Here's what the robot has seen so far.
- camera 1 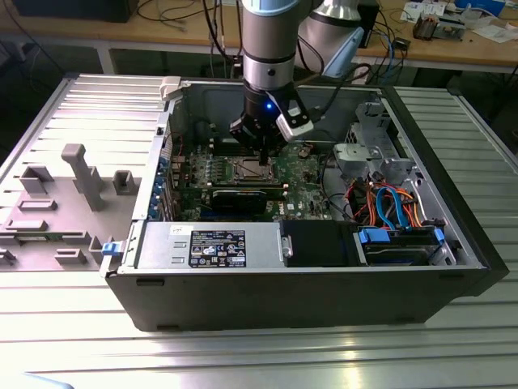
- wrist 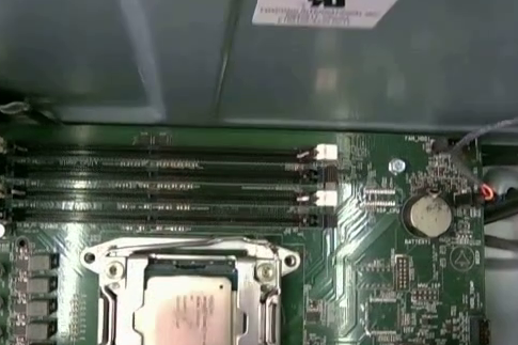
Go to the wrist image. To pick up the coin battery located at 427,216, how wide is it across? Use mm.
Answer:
about 23 mm
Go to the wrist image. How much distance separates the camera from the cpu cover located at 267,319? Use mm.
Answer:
about 193 mm
